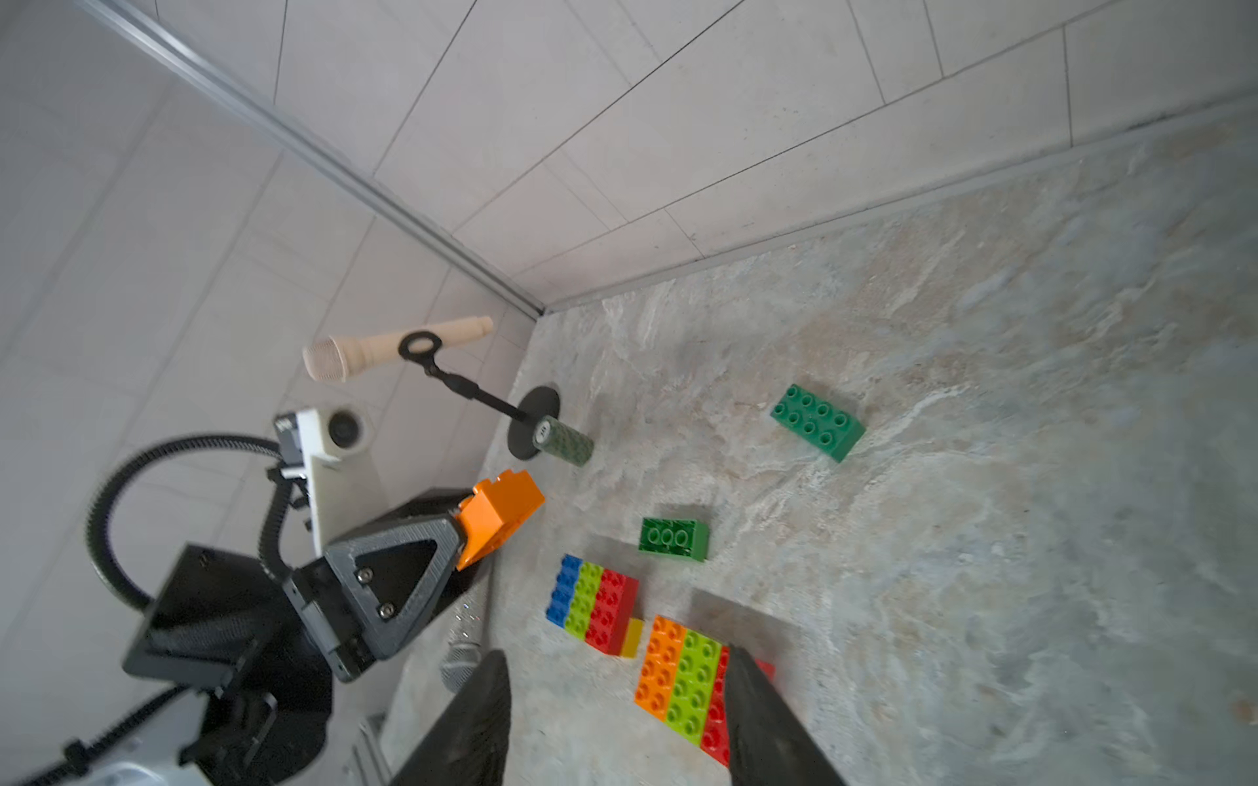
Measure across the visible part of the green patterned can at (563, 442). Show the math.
Real size: about 7.9 cm
Edges: (534, 428), (590, 456)
Size in the image = sqrt((590 - 534)^2 + (456 - 428)^2) = 63 px
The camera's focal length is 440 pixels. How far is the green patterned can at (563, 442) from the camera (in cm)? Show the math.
Depth = focal length * real size / size in the image = 440 * 7.9 / 63 = 55.2 cm
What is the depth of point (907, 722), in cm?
26.4
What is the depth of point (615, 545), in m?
0.489
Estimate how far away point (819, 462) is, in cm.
36.5
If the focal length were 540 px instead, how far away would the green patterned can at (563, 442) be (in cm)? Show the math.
Depth = focal length * real size / size in the image = 540 * 7.9 / 63 = 67.7 cm
